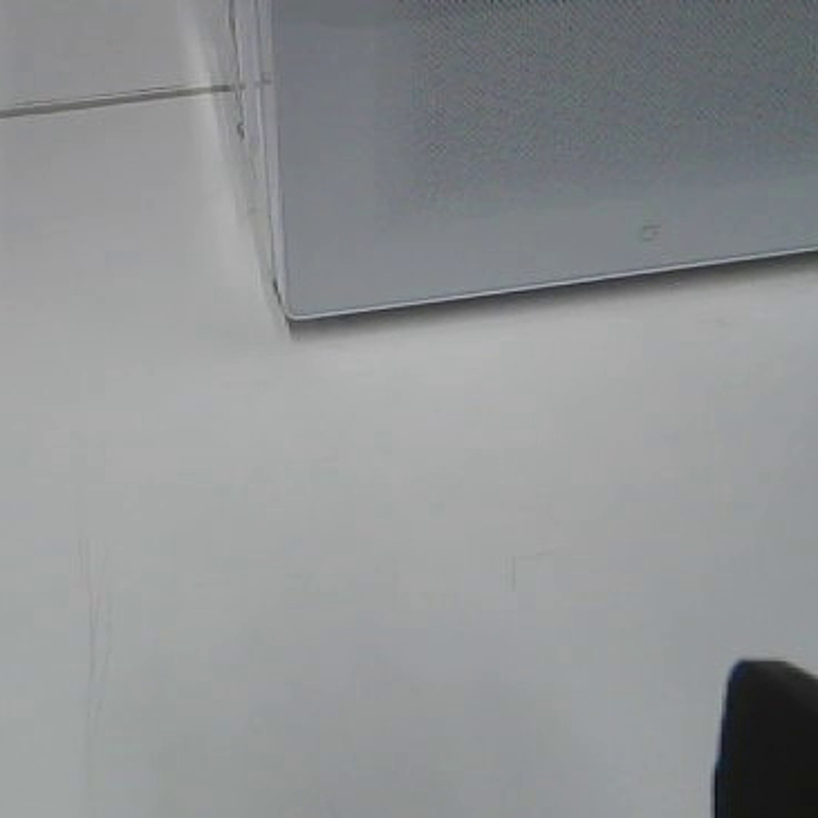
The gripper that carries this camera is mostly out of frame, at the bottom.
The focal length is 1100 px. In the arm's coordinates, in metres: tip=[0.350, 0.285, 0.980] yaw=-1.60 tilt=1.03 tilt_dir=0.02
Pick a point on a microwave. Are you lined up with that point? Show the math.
Microwave: pixel (447, 146)
Going straight down, the gripper lands: below the image
Error right in the image ≈ 0.059 m
Error up in the image ≈ 0.344 m
Image right, in the arm's axes = (cos(yaw), sin(yaw)) = (cos(-1.60), sin(-1.60)) = (-0.029, -1.000)
Image up, in the arm's axes = (-sin(yaw), cos(yaw)) = (1.000, -0.029)
Move = error right × image right + error up × image up = 0.059 × (-0.029, -1.000) + 0.344 × (1.000, -0.029) = (0.342, -0.069) m
Target = tip + move = (0.350, 0.285) + (0.342, -0.069) = (0.692, 0.216) m
Distance to move = √(0.342² + (-0.069)²) = 0.349 m
Lined up (within 0.02 m)? 0.349 ≥ 0.02, so no
